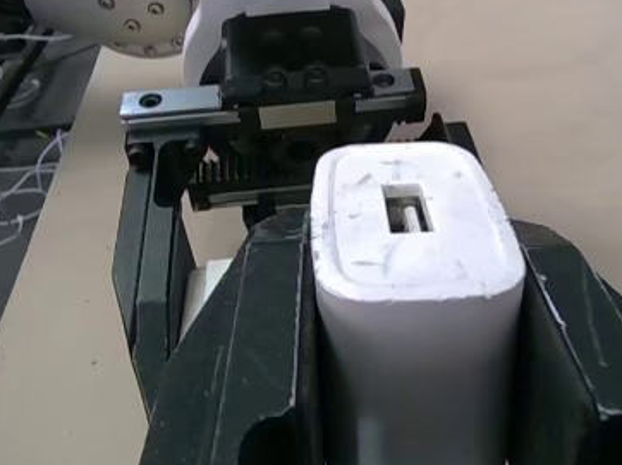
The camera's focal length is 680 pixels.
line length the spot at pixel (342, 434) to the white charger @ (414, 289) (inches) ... 0.8
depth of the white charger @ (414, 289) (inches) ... 2.6
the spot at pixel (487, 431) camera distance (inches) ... 3.0
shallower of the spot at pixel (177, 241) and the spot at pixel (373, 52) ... spot at pixel (177, 241)
